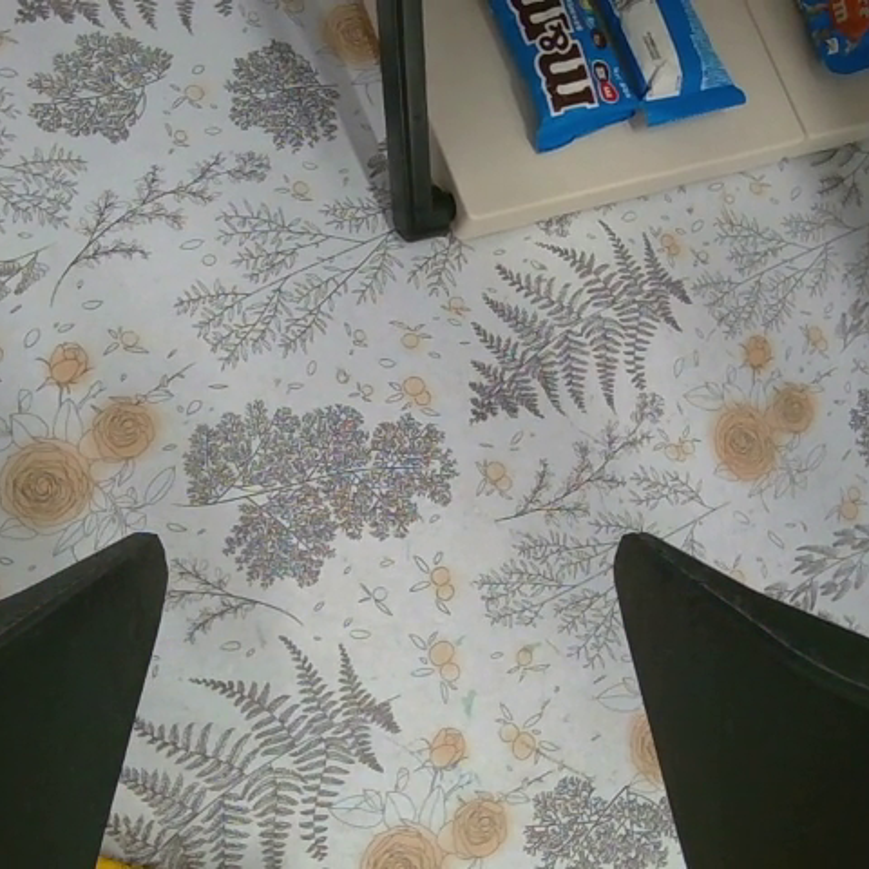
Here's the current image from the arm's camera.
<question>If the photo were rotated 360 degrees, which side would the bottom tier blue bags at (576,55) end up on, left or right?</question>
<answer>Right.</answer>
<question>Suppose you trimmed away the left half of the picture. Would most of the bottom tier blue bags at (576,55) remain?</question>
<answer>Yes.</answer>
